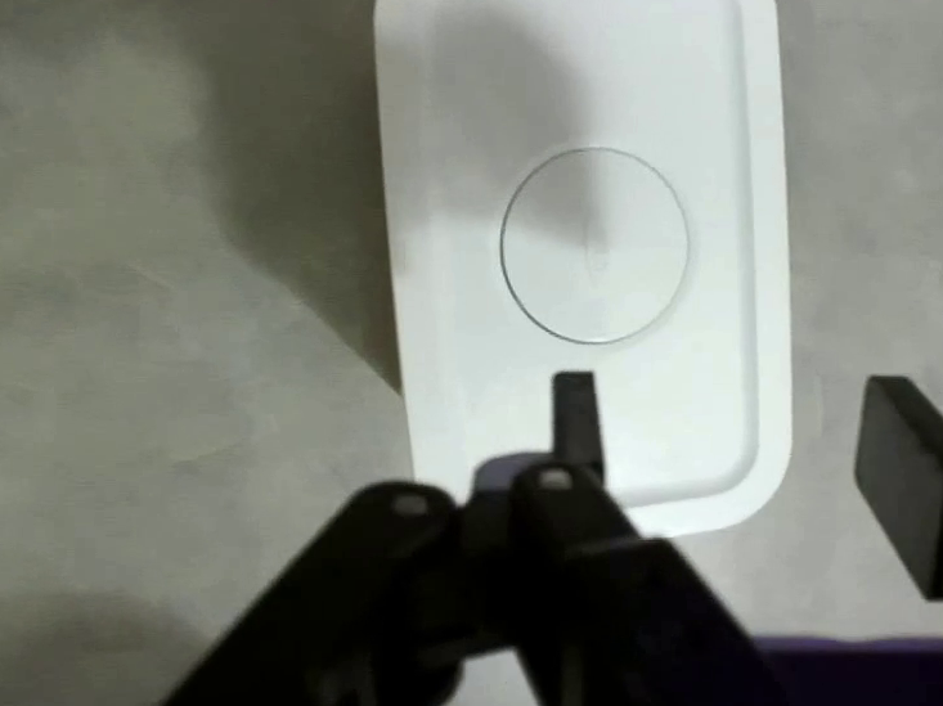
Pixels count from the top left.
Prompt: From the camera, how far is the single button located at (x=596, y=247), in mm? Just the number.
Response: 241

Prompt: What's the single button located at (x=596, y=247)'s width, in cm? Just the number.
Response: 4.9

